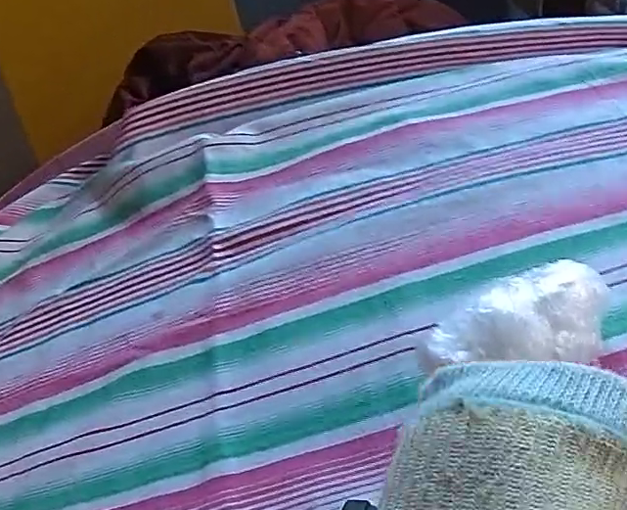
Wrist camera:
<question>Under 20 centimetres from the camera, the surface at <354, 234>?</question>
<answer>No</answer>
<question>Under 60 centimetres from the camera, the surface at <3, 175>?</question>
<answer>No</answer>
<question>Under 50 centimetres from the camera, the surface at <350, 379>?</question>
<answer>Yes</answer>
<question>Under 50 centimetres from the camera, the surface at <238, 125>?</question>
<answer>Yes</answer>
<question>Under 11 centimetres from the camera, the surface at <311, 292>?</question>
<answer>No</answer>
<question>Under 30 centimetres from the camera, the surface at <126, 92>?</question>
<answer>No</answer>
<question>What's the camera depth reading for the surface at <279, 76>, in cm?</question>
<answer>40</answer>
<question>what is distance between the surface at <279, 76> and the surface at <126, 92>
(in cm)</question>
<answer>26</answer>
